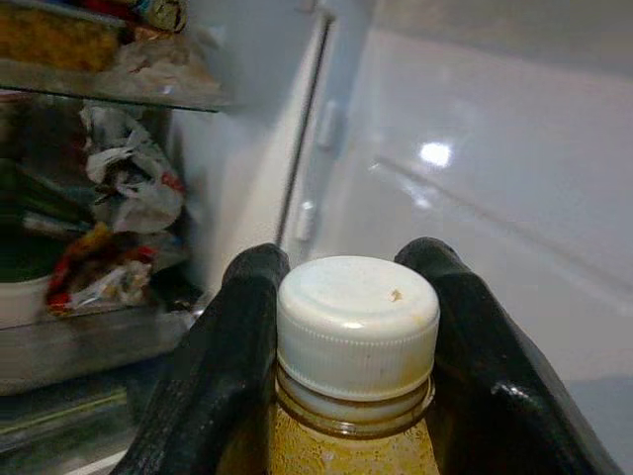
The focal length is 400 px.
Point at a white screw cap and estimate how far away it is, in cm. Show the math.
Pixel: (359, 317)
Edges: (277, 324), (437, 333)
Size in the image = √((437 - 277)² + (333 - 324)²) = 160 px
Actual size ≈ 2.6 cm
Distance from the camera = focal length · actual size / size in the image = 400 · 2.6 / 160 = 6.5 cm
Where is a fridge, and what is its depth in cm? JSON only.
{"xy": [348, 88], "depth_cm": 31.4}
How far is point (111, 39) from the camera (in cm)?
46.6
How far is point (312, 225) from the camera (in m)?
0.361
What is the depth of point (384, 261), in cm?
7.7
